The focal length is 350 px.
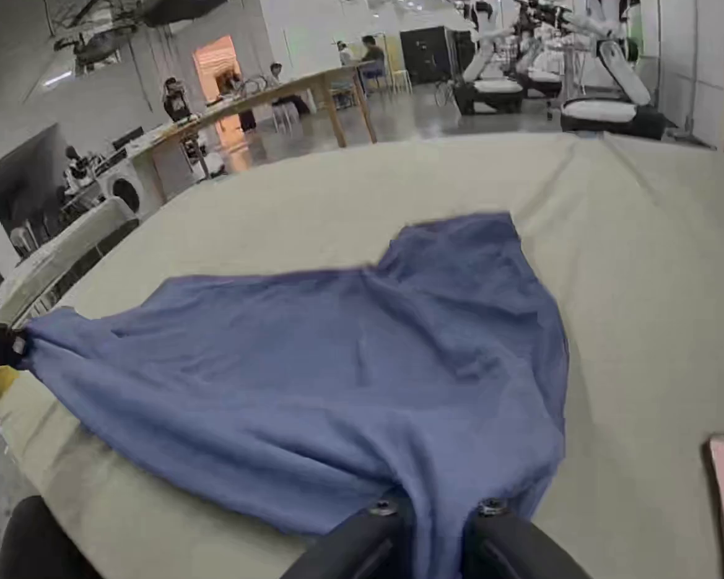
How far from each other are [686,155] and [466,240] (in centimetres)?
73.4

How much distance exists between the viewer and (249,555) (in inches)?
7.96

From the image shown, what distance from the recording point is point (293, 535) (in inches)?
6.97

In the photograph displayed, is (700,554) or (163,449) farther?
(163,449)

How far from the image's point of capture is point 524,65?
3639 millimetres

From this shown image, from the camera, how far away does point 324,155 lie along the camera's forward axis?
110.3 cm

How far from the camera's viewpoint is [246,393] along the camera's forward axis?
0.997ft

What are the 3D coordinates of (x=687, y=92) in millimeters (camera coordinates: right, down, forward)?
(2544, -1843, 1776)

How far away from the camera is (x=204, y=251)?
2.298 feet

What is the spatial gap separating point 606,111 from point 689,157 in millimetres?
1526

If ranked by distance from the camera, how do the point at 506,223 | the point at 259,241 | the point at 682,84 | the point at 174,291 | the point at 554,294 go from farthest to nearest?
the point at 682,84 > the point at 259,241 > the point at 174,291 > the point at 506,223 > the point at 554,294

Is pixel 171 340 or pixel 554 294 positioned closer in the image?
pixel 554 294

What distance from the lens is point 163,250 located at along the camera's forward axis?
83.4 cm

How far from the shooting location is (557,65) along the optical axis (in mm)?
3463

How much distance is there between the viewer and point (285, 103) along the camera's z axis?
5984mm

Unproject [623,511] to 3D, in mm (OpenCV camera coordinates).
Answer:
(160, 138, 146)

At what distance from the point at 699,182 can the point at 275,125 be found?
7.016 metres

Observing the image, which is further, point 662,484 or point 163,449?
point 163,449

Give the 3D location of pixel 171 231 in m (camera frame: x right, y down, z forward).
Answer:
(-0.570, -0.182, 0.962)

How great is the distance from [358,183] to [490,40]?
3214 millimetres

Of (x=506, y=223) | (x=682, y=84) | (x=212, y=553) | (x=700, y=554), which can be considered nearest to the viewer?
(x=700, y=554)

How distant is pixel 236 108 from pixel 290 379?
206.5cm

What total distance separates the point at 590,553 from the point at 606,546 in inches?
0.46
